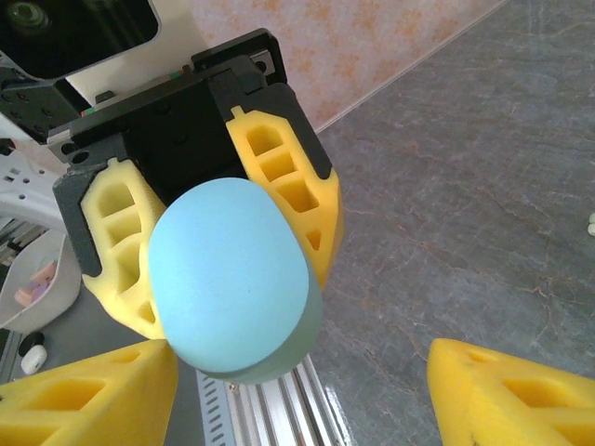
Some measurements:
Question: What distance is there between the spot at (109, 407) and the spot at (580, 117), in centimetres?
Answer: Straight line: 55.2 cm.

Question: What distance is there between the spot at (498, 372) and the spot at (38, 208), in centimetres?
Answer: Straight line: 43.4 cm.

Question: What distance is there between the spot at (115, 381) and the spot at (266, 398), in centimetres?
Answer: Straight line: 39.2 cm.

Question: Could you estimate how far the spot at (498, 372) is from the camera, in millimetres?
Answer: That's 72 mm.

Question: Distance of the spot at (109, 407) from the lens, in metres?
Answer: Close to 0.063 m.

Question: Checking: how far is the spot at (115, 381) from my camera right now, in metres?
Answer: It's roughly 0.069 m from the lens.

